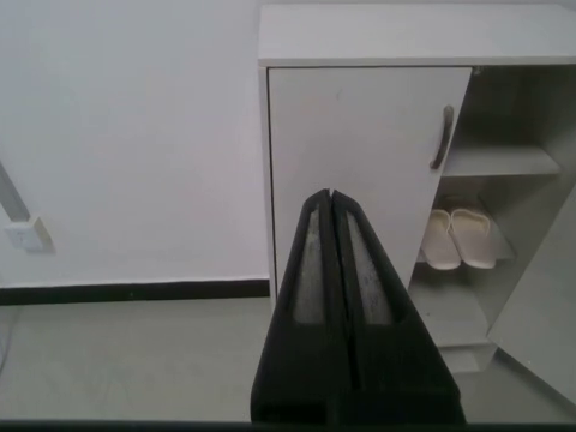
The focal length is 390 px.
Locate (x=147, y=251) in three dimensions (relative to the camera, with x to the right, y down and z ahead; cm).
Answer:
(-33.4, 8.4, 95.1)

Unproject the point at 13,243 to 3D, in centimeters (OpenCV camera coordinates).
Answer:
(-60.5, 6.0, 89.0)

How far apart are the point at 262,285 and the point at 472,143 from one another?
0.607 m

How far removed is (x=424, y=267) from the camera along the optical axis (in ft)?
3.193

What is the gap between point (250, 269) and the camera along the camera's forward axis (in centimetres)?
101.1

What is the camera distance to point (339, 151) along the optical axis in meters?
0.482

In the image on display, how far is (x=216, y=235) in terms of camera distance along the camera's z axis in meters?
0.930

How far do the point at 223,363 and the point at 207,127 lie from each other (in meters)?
0.542

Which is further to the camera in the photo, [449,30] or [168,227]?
[168,227]

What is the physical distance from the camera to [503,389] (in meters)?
0.893

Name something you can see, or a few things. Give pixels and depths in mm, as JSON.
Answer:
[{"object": "white slippers", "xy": [462, 235], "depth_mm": 763}]

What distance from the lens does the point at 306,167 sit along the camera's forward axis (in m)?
0.492

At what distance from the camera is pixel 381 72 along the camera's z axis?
16.66 inches

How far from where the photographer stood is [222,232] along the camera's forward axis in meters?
0.922

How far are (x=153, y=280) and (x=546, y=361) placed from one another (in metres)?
0.887

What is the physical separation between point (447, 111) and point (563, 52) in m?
0.140

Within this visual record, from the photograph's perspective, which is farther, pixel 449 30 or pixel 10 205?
pixel 10 205
